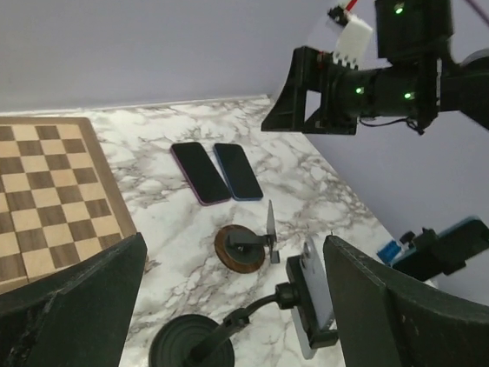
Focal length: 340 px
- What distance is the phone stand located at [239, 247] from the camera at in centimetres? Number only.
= 57.5
